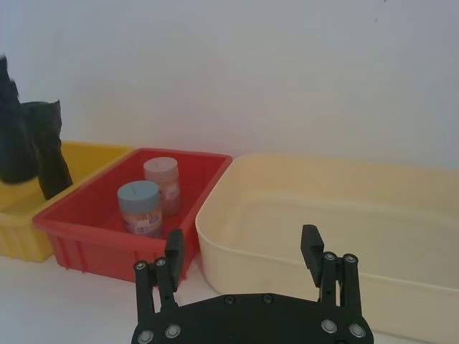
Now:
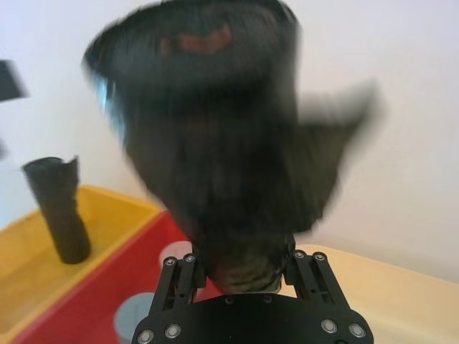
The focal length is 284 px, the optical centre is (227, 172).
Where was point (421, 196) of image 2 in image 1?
[318, 101]
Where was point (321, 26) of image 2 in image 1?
out of view
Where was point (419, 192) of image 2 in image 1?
[317, 98]
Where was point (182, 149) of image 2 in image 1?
moved
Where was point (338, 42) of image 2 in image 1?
out of view
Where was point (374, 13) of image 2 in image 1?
out of view
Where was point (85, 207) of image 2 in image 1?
hidden
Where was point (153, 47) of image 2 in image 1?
out of view
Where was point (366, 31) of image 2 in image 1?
out of view
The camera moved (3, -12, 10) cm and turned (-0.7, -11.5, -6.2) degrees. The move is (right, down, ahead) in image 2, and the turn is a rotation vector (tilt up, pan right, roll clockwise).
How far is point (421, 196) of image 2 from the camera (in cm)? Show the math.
Same point in image 1: (318, 101)
Lens distortion: small
Corrected for the turn = (318, 101) rotated by (0.7, 11.5, 6.2) degrees = (395, 105)
Parallax in y = 105 − 196 = -91 px
Pixels from centre = 105 − 172 = -67 px
Depth = (focal length × move down − pixels from centre × move ahead) ÷ parallax = (284 × (-12) − (-67) × 10) ÷ (-91) = (-3408 − (-670)) ÷ (-91) = -2738 ÷ (-91) = 30.1 cm
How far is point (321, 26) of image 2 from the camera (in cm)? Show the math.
Same point in image 1: out of view, so can't triangulate
Depth ≈ 27.3 cm
